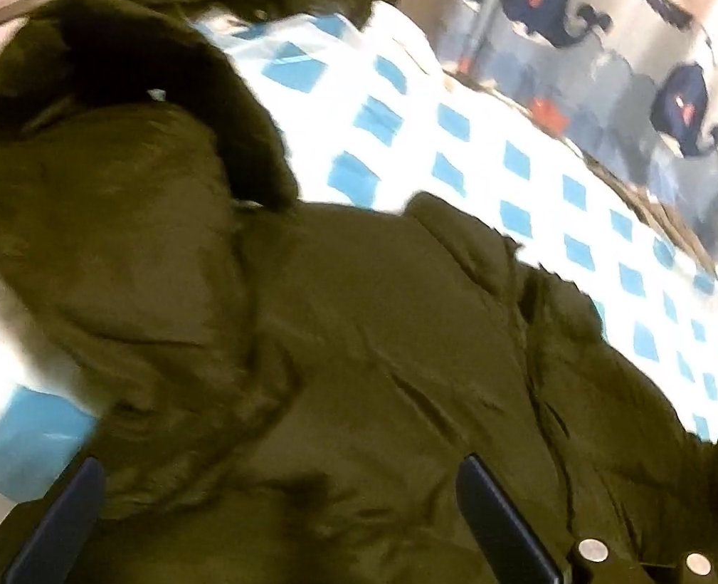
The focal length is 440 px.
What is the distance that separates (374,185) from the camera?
44.3cm

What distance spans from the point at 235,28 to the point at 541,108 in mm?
683

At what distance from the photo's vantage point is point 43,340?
180mm

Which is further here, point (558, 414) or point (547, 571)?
point (558, 414)

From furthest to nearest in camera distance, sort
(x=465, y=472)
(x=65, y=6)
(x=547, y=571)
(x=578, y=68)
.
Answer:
(x=578, y=68) → (x=65, y=6) → (x=465, y=472) → (x=547, y=571)

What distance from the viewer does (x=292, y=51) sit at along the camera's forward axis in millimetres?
438

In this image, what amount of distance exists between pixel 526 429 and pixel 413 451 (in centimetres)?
11.1

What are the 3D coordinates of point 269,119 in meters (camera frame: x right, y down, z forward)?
(-0.050, -0.104, 0.245)

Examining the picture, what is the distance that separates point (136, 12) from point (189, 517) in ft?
0.728

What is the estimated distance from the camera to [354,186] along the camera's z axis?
0.425 meters

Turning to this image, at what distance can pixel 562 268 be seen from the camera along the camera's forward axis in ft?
1.777

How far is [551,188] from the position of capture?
620 mm

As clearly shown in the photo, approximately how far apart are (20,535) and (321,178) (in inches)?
15.04

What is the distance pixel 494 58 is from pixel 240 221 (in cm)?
80.0

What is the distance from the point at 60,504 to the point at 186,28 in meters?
0.210

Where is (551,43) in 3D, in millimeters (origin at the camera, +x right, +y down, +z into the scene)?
(452, -553, 800)

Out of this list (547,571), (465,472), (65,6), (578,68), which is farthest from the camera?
(578,68)

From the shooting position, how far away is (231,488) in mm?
150

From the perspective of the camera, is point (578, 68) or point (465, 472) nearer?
point (465, 472)

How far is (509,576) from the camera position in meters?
0.079

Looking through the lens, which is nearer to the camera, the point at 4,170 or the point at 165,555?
the point at 165,555

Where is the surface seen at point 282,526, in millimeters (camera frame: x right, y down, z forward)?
(-26, 86, 144)

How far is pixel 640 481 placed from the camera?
29.4 centimetres
